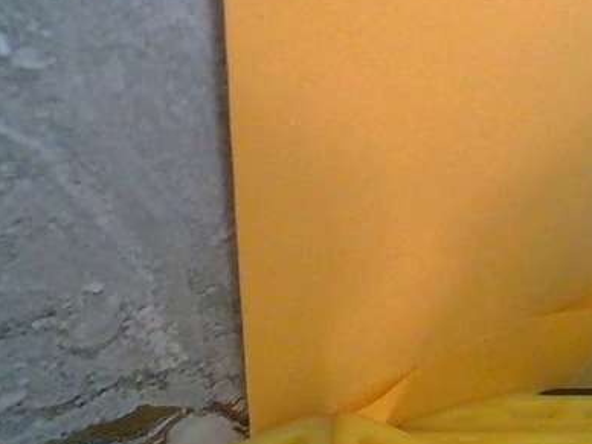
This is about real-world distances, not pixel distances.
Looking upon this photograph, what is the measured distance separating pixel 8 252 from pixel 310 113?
1.50 inches

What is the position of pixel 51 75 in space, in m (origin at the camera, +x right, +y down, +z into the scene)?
(-0.024, -0.014, 0.059)

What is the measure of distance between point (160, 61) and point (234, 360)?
0.135 ft

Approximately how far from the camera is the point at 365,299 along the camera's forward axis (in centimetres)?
9.2

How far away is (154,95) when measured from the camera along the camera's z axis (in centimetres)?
6.5

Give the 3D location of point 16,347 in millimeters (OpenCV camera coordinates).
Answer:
(-31, 14, 66)

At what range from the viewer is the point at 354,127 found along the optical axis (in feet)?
0.264

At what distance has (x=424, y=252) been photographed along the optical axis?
0.316 feet

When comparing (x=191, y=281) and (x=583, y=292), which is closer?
(x=191, y=281)

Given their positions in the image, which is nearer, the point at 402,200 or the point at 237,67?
the point at 237,67

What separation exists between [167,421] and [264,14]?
0.054 metres

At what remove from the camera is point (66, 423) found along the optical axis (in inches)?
2.87

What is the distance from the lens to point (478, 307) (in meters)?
0.109

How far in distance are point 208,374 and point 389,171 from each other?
0.125 feet

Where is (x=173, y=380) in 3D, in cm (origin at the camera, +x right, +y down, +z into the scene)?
(-1.6, 2.1, 7.9)

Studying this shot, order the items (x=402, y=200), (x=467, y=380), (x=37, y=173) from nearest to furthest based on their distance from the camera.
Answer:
(x=37, y=173) → (x=402, y=200) → (x=467, y=380)

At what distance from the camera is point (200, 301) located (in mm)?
77

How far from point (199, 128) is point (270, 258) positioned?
2.1 centimetres

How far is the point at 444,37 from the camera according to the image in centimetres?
8.4

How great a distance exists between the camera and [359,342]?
94 millimetres

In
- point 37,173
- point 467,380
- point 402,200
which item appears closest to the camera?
point 37,173

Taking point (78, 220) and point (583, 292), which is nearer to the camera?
point (78, 220)
